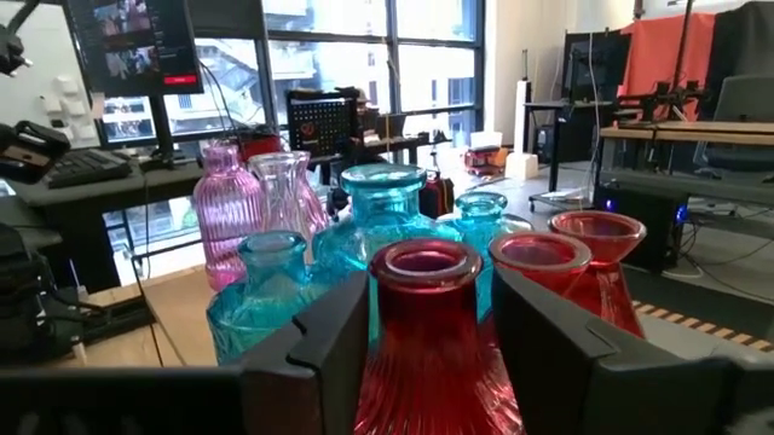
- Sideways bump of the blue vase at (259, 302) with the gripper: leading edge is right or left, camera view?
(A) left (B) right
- (A)
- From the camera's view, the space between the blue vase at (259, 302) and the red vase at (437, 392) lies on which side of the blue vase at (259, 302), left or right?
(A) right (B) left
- (A)
